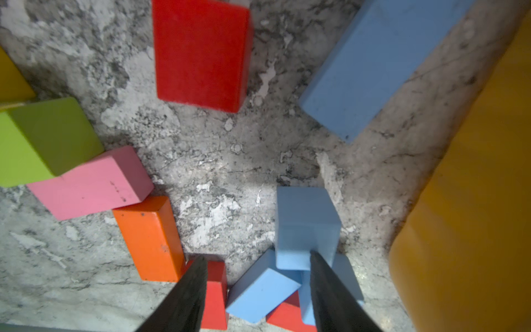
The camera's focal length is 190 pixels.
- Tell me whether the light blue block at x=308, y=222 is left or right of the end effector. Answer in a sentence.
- Measured against the claw, the light blue block at x=308, y=222 lies right.
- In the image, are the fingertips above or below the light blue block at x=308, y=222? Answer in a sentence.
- The fingertips appear below the light blue block at x=308, y=222 in the image.
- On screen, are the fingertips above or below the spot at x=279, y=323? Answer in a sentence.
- In the photo, the fingertips are above the spot at x=279, y=323.
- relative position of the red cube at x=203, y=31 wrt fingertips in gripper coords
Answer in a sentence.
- To touch the red cube at x=203, y=31, the robot must shift its gripper 0.018 m left, 0.096 m up and 0.007 m forward.
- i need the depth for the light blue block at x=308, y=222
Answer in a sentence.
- The light blue block at x=308, y=222 is at a depth of 0.087 m.
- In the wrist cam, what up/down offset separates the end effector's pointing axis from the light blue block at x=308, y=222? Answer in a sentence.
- On the wrist cam picture, the light blue block at x=308, y=222 is away from where the fingers aim, vertically, by 0.025 m up.
